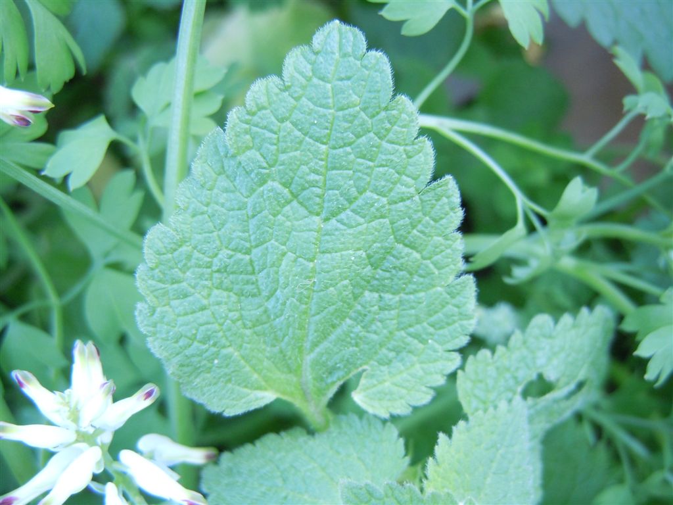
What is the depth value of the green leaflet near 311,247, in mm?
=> approximately 117 mm
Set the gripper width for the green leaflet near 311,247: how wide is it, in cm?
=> approximately 4.5 cm
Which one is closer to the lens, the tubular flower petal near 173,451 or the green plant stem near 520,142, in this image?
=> the tubular flower petal
